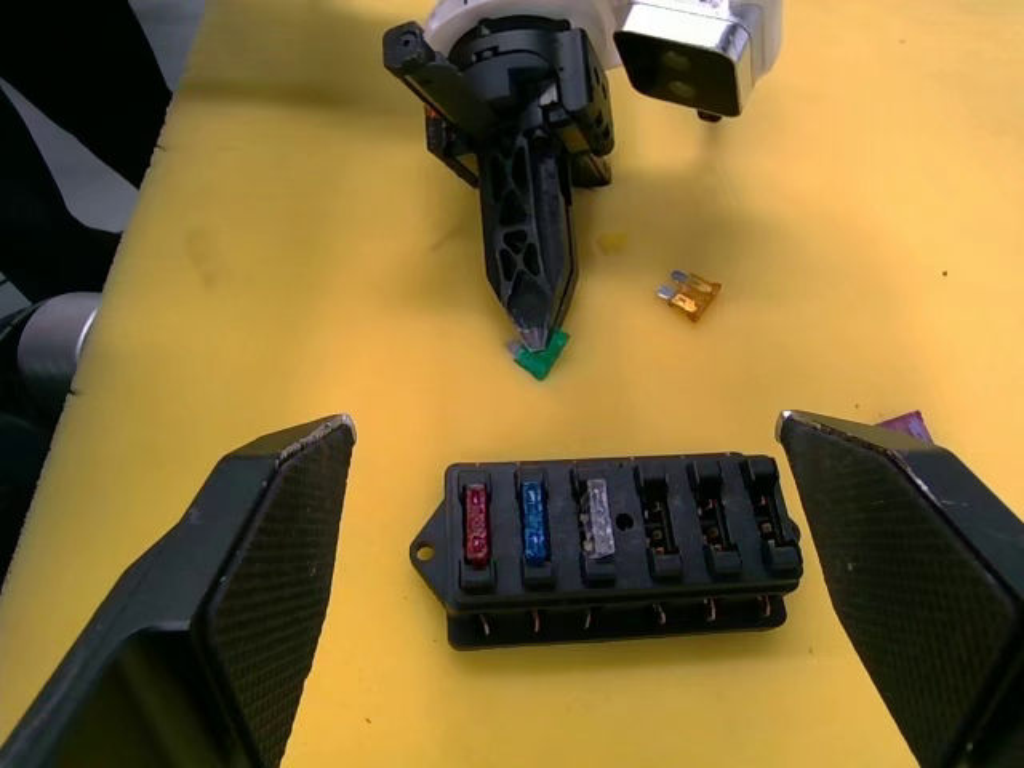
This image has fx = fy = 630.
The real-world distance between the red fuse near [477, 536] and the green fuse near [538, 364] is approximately 7.4 cm.
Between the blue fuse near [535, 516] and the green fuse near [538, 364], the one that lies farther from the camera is the green fuse.
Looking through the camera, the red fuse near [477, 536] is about 15.8 cm away.
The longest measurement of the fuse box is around 10.4 cm.
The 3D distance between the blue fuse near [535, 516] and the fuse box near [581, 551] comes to 1.5 cm.
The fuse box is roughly 4.8 cm across.
